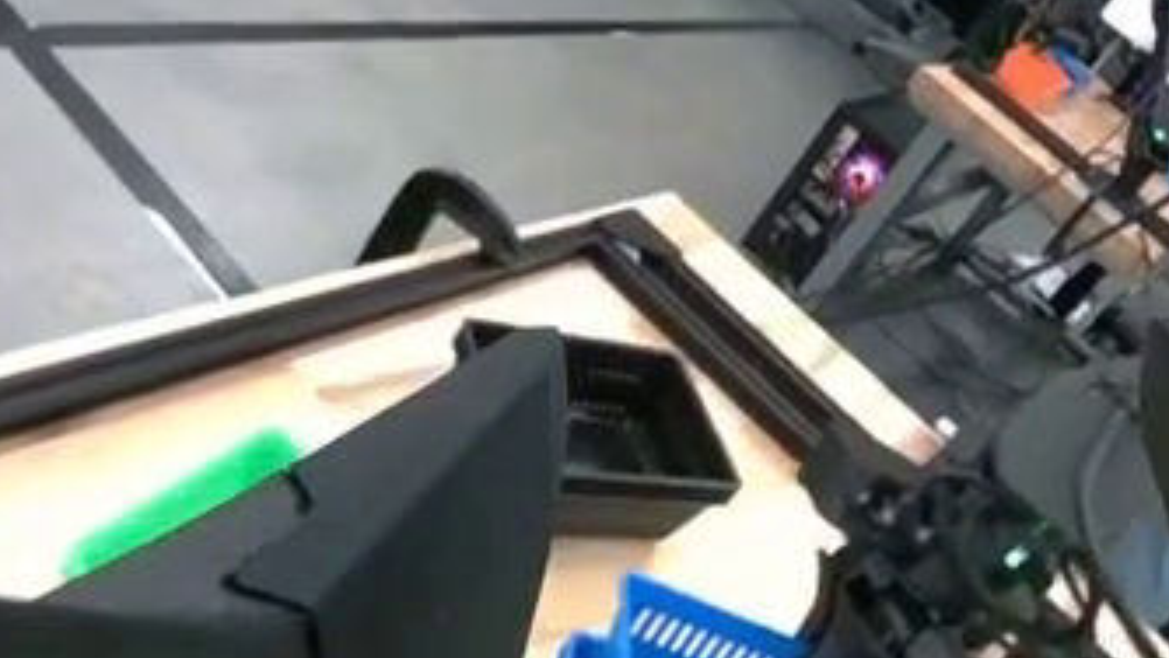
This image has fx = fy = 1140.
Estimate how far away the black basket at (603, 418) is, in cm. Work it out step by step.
True size ≈ 11.9 cm
Edges: (645, 538), (653, 353)
Apparent size = √((653 − 645)² + (538 − 353)²) = 185 px
Depth = focal length × true size ÷ apparent size = 1140 × 11.9 ÷ 185 = 73.3 cm
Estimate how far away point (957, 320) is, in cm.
315.8
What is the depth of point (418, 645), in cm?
7.2
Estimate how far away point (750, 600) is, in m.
0.696
